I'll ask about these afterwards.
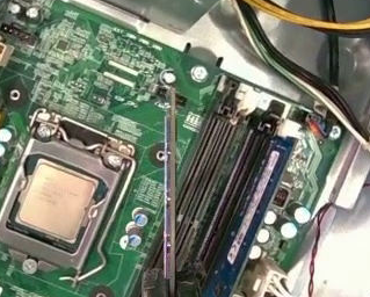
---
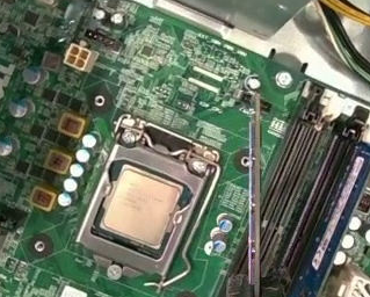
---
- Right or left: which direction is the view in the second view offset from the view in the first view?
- left
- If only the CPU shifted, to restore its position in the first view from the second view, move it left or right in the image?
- left
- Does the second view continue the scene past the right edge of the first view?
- no
